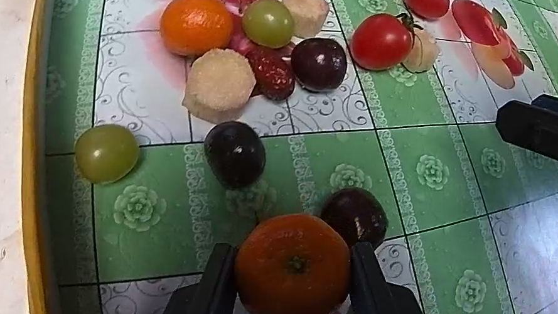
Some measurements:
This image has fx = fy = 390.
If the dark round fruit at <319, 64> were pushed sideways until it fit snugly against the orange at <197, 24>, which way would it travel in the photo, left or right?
left
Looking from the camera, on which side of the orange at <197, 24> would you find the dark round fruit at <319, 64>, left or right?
right
